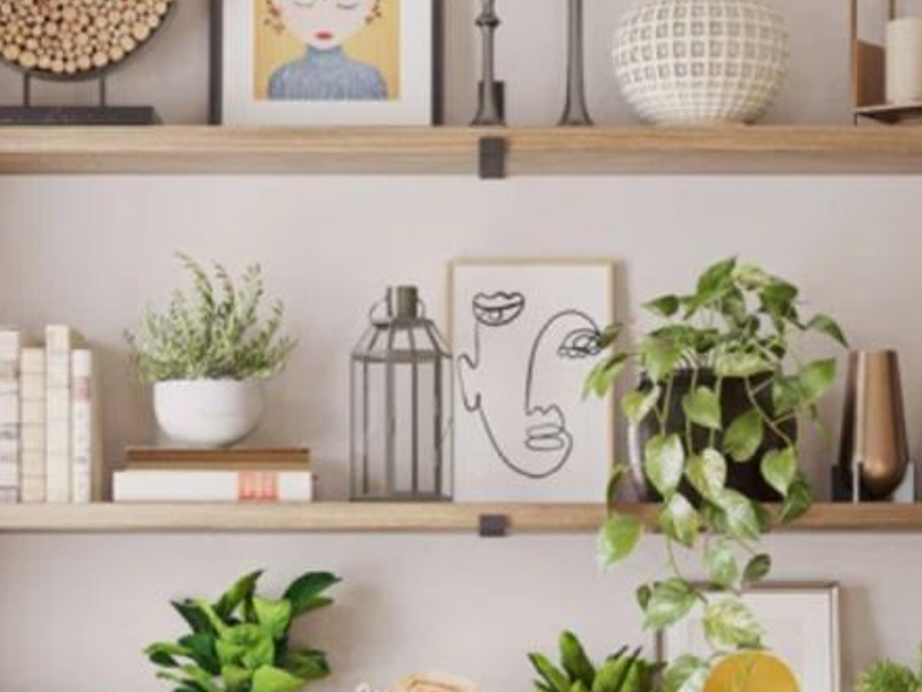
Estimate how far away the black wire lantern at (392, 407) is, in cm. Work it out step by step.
Opposite edges: (398, 285), (398, 502)
True size ≈ 36.0 cm
Size in the image = 502 - 285 = 217 px
Focal length ≈ 2290 px
Depth = focal length · true size / size in the image = 2290 · 36.0 / 217 = 379.9 cm
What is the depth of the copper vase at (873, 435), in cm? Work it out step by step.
Opposite edges: (873, 347), (873, 502)
True size ≈ 25.1 cm
Size in the image = 502 - 347 = 155 px
Depth = focal length · true size / size in the image = 2290 · 25.1 / 155 = 370.8 cm
